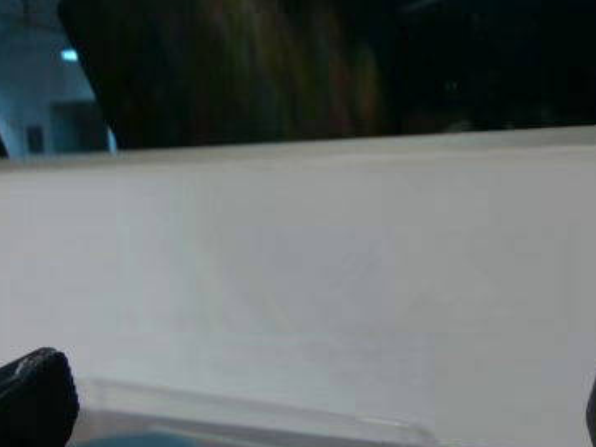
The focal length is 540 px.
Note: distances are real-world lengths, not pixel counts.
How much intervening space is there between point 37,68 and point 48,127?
0.302 feet

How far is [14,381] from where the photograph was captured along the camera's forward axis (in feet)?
0.289

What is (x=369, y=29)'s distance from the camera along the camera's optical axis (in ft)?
2.149

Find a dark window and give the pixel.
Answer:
(377, 22)

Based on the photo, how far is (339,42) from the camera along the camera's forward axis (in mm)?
670

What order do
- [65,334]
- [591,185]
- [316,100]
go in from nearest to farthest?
1. [591,185]
2. [316,100]
3. [65,334]

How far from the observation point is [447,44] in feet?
2.048

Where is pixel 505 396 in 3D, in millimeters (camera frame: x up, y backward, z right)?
(-197, -608, 237)

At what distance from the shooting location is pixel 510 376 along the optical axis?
0.600m

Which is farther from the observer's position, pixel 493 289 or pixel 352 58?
pixel 352 58

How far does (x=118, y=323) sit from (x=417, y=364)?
0.429 meters

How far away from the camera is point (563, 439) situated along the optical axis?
0.595 m

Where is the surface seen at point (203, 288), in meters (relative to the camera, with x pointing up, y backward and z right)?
(-0.086, -0.730, -0.125)

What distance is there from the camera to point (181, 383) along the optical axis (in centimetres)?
76.7

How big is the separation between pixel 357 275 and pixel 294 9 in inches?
13.72

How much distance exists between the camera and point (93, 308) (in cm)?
80.5

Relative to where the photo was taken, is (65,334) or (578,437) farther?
(65,334)

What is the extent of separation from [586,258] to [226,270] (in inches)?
16.88
